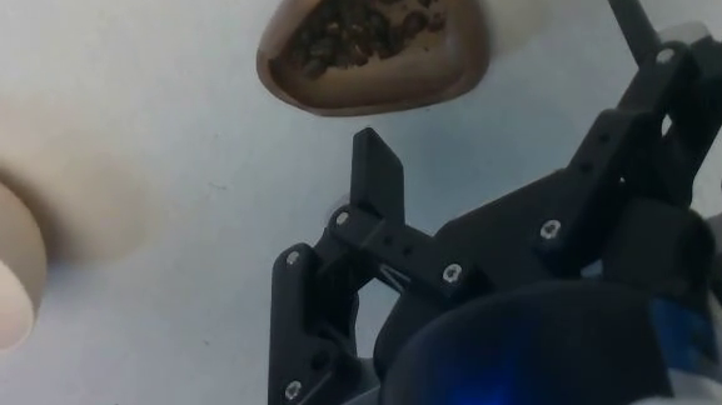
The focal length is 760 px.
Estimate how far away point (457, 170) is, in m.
0.362
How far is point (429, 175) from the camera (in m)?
0.367
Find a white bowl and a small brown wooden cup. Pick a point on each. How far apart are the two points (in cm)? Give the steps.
White bowl: pixel (14, 265), depth ≈ 36.2 cm
Small brown wooden cup: pixel (371, 21), depth ≈ 30.7 cm
Difference in the image plane ≈ 20.0 cm
Depth difference = 36.2 − 30.7 = 5.5 cm
Straight-line distance = √(difference in the image plane² + depth difference²) = √(20.0² + 5.5²) = 20.7 cm
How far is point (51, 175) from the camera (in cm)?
39.5
